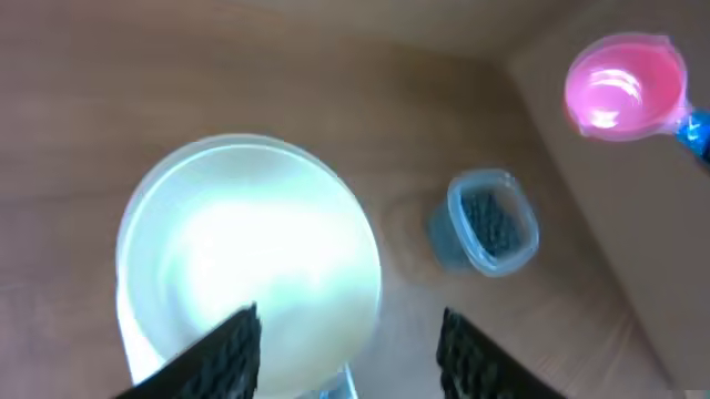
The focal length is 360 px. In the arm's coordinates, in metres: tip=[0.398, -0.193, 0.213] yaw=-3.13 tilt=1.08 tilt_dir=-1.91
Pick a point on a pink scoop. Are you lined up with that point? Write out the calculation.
Pink scoop: pixel (625, 87)
Where the gripper would land if it went straight down: (187, 374)
Error right in the picture ~ 0.225 m
Error up in the picture ~ 0.195 m
Picture right, in the arm's axes = (cos(yaw), sin(yaw)) = (cos(-3.13), sin(-3.13)) = (-1.000, -0.012)
Picture up, in the arm's axes = (-sin(yaw), cos(yaw)) = (0.012, -1.000)
Move = error right * picture right + error up * picture up = 0.225 * (-1.000, -0.012) + 0.195 * (0.012, -1.000) = (-0.223, -0.198) m
Target = tip + move = (0.398, -0.193) + (-0.223, -0.198) = (0.175, -0.391) m
Distance to move = sqrt((-0.223)**2 + (-0.198)**2) = 0.298 m
Lined up (within 0.02 m)? 0.298 >= 0.02, so no
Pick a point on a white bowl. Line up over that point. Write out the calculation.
White bowl: pixel (245, 232)
Where the gripper would land if it went straight down: (187, 374)
Error right in the picture ~ 0.013 m
Error up in the picture ~ 0.102 m
Picture right, in the arm's axes = (cos(yaw), sin(yaw)) = (cos(-3.13), sin(-3.13)) = (-1.000, -0.012)
Picture up, in the arm's axes = (-sin(yaw), cos(yaw)) = (0.012, -1.000)
Move = error right * picture right + error up * picture up = 0.013 * (-1.000, -0.012) + 0.102 * (0.012, -1.000) = (-0.012, -0.102) m
Target = tip + move = (0.398, -0.193) + (-0.012, -0.102) = (0.386, -0.295) m
Distance to move = sqrt((-0.012)**2 + (-0.102)**2) = 0.103 m
Already lined up (within 0.02 m)? 0.103 >= 0.02, so no
